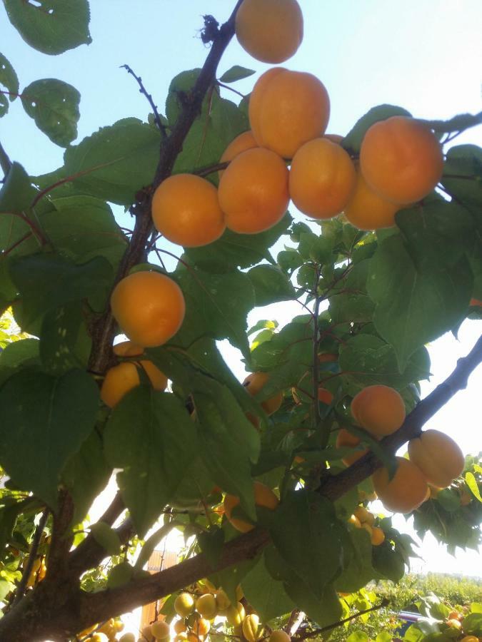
Q: how wide the ripe apricot at (x=288, y=110) is?
1. 4.7 centimetres
2. 16.8 centimetres
3. 8.9 centimetres
A: 1
Q: Report the longest visible dimension of the green leaf at (x=148, y=450).
1. 8.5 centimetres
2. 5.1 centimetres
A: 1
Q: I'd like to know the distance between the thick tree branch at (x=161, y=174) and the green leaf at (x=148, y=450).
1. 17.1 centimetres
2. 26.3 centimetres
A: 1
Q: How long is the cluster of apricot at (x=422, y=451), measured along its longest visible side?
1. 10.2 centimetres
2. 6.2 centimetres
A: 1
